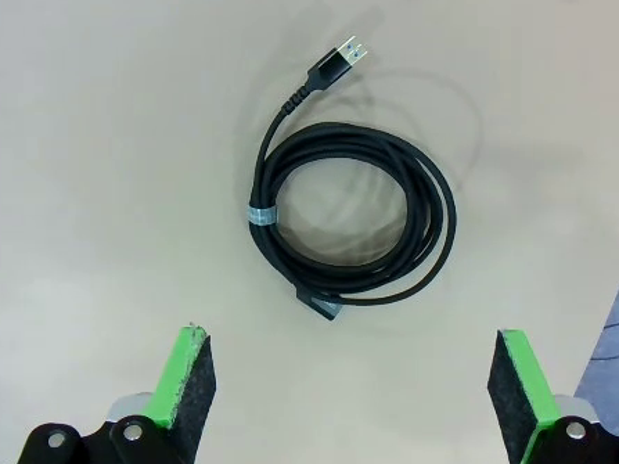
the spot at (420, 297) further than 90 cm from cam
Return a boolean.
false
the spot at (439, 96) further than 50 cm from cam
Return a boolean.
false
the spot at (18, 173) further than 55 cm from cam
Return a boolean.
false
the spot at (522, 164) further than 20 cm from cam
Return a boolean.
true
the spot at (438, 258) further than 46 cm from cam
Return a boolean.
false
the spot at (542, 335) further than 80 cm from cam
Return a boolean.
false
